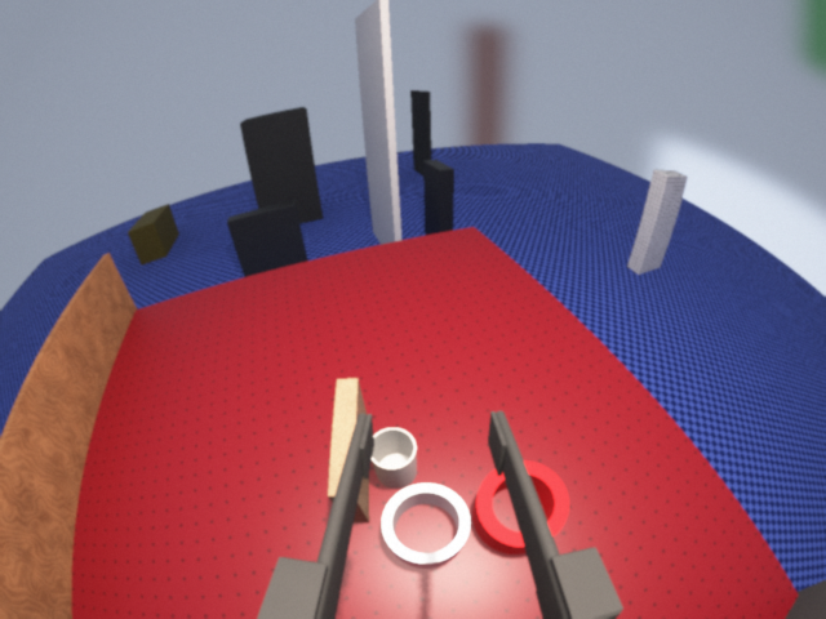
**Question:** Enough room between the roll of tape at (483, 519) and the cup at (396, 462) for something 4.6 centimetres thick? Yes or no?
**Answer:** yes

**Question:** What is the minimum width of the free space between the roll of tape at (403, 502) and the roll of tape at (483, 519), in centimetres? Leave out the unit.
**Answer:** 1.0

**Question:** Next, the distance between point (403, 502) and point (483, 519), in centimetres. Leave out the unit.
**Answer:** 9.5

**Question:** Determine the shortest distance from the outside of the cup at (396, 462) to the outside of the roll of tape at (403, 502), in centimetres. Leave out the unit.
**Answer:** 1.8

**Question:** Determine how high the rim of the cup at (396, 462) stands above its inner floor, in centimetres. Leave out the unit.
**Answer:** 6.8

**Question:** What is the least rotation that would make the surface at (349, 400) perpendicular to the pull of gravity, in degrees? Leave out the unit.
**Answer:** 1

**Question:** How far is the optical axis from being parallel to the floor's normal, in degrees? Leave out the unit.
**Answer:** 51

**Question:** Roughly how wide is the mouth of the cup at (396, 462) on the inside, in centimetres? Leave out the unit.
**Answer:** 5.2

